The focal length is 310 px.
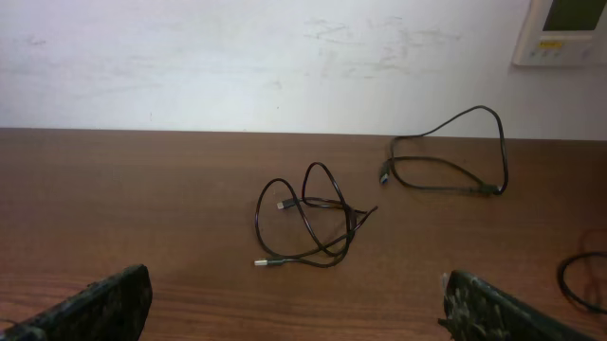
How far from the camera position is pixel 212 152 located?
1.806 feet

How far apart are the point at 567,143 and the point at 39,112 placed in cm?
106.3

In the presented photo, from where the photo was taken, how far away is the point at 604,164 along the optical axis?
0.507 metres

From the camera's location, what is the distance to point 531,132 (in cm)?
59.5

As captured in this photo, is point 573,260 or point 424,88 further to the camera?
point 424,88

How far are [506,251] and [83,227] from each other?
493 millimetres

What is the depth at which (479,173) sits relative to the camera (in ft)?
1.586

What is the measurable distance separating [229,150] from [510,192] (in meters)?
0.450

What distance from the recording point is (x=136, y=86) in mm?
599

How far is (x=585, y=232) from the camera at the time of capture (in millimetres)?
363

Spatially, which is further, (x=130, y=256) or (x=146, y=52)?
(x=146, y=52)

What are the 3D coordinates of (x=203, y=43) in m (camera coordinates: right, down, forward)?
(-0.175, -0.228, 0.551)

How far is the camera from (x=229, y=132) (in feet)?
2.079

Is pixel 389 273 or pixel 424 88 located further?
pixel 424 88

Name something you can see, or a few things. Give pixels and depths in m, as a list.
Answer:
- white wall [284,57]: 0.554 m
- wall controller [561,28]: 0.493 m

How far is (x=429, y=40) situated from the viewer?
525 millimetres

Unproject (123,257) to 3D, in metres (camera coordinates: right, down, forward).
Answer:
(-0.191, 0.095, 0.330)

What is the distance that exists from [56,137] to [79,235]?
14.54 inches
